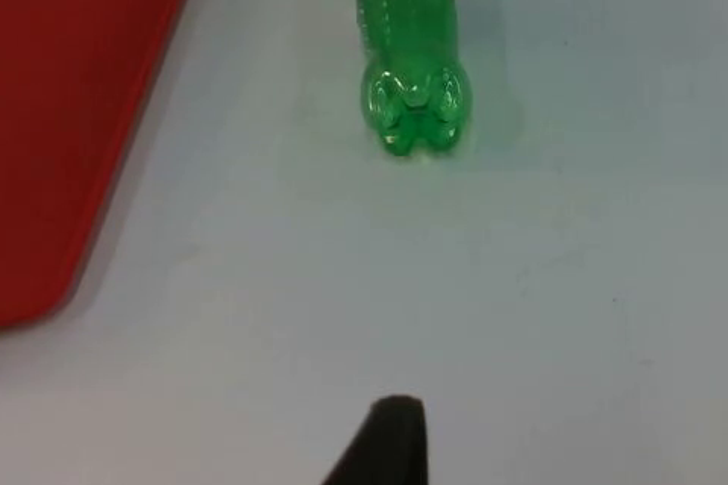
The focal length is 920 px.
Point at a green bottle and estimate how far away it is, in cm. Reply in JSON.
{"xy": [414, 81], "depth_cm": 49.9}
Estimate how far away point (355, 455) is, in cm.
9.6
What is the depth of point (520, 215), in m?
0.495
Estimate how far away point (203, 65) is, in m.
0.582
